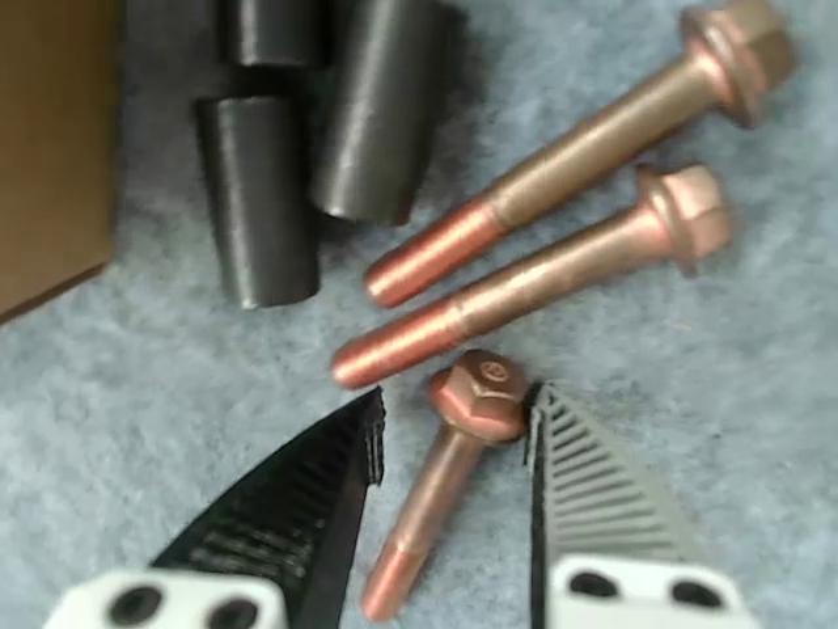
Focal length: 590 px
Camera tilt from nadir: 23°
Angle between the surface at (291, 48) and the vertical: 68°
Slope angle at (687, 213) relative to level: 10°
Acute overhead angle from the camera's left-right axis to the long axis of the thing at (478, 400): 75°
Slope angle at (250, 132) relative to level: 14°
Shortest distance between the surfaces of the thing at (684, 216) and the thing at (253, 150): 0.014 metres
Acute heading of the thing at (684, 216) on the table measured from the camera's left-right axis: 34°
